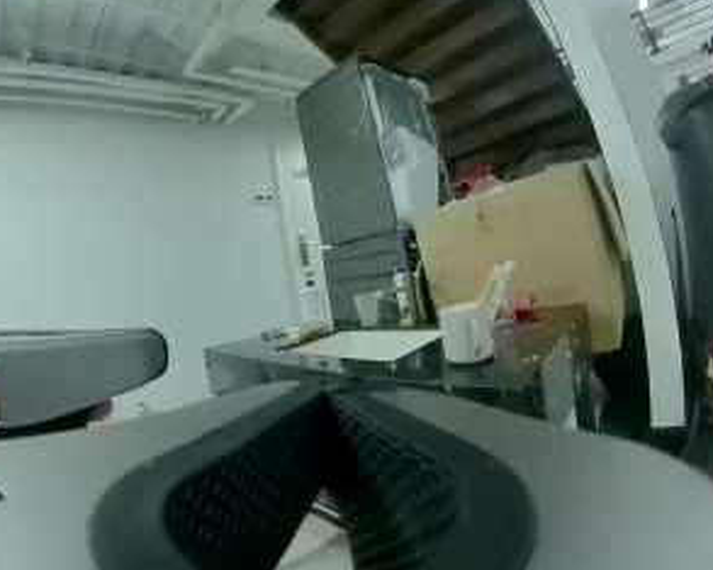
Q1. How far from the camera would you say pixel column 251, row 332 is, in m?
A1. Approx. 3.1 metres.

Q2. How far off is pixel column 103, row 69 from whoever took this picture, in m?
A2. Approx. 2.1 metres.

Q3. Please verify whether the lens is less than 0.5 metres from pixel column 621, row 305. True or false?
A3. False.

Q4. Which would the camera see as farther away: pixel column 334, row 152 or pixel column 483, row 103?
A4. Pixel column 483, row 103.

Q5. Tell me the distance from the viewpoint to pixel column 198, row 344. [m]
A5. Approx. 2.7 metres.

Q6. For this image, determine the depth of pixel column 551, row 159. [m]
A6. Approx. 1.5 metres.

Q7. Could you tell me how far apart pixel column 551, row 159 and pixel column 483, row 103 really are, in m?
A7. Approx. 1.0 metres.

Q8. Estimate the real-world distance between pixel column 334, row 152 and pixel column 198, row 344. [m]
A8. Approx. 1.9 metres.

